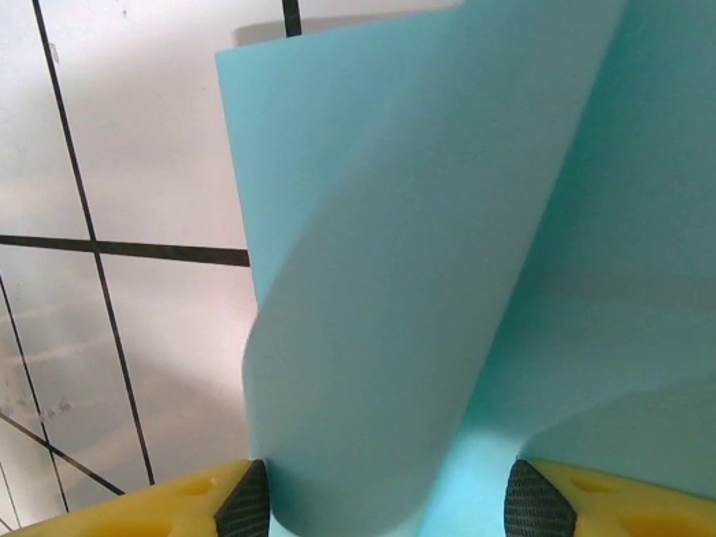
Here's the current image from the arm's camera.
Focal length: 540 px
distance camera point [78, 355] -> 8.0 in.
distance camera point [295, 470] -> 4.0 in.
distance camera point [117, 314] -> 6.9 in.
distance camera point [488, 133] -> 3.0 in.
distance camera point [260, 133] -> 4.2 in.
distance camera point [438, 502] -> 4.0 in.
